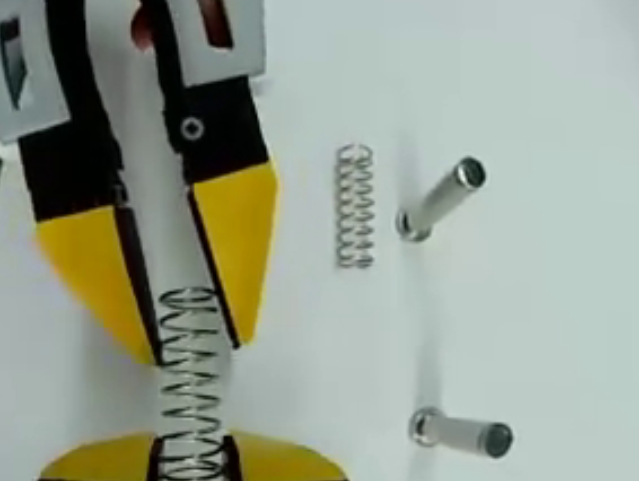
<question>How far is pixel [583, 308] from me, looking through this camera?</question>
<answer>Approximately 221 mm.</answer>
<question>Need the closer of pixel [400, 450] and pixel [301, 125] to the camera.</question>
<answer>Pixel [400, 450].</answer>
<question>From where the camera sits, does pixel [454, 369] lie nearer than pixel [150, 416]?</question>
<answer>No.</answer>
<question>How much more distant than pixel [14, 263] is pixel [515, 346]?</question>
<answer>Approximately 32 mm.</answer>
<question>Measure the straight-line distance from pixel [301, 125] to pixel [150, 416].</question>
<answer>Approximately 143 mm.</answer>
